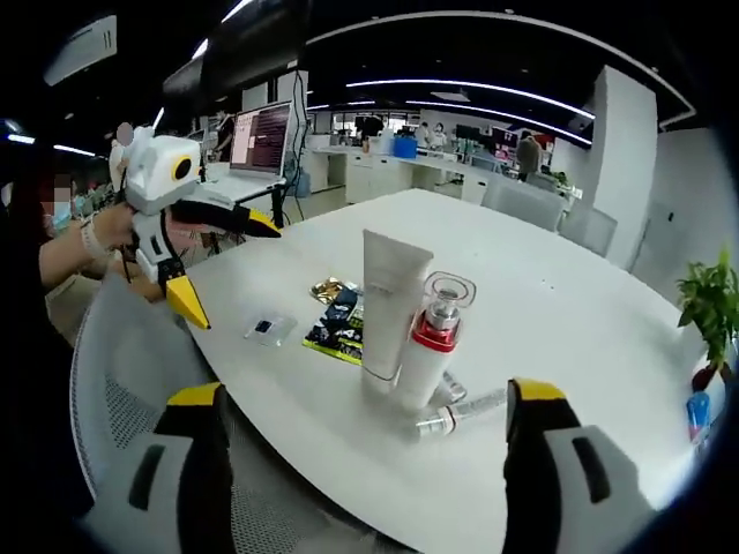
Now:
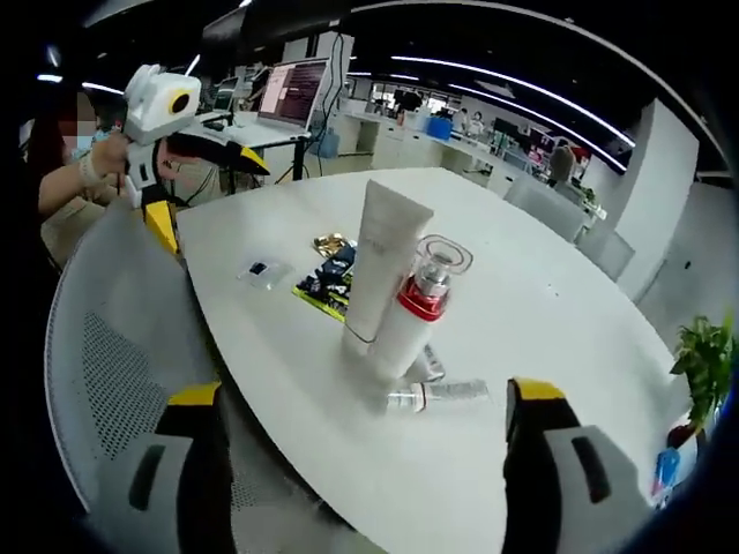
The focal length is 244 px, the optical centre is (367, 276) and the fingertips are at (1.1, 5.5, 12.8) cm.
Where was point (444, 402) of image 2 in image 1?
[470, 418]
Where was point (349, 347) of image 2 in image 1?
[371, 388]
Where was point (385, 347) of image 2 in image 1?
[406, 383]
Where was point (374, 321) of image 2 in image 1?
[392, 360]
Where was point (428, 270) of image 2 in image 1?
[437, 307]
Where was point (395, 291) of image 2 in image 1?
[408, 330]
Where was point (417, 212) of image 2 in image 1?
[417, 255]
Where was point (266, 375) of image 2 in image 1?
[295, 428]
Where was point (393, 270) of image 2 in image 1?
[402, 311]
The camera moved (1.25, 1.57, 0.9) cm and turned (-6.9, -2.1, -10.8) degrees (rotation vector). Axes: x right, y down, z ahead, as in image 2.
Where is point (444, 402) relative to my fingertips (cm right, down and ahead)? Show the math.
Match in image 1: (470, 418)
Lens distortion: too large to triangulate
Depth ≈ 23.8 cm
Right of the camera ≈ 8.7 cm
Down from the camera ≈ 14.2 cm
From the fingertips = (right, down, depth) − fingertips = (8.7, 14.2, 23.8) − (1.1, 5.5, 12.8) = (7.6, 8.7, 11.0) cm
Between the fingers? no
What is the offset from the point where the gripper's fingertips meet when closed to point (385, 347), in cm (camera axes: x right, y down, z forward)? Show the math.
Match in image 1: (406, 383)
Lens distortion: too large to triangulate
Depth ≈ 21.5 cm
Right of the camera ≈ 1.6 cm
Down from the camera ≈ 6.5 cm
From the fingertips = (right, down, depth) − fingertips = (1.6, 6.5, 21.5) − (1.1, 5.5, 12.8) = (0.5, 1.0, 8.7) cm
Between the fingers? no
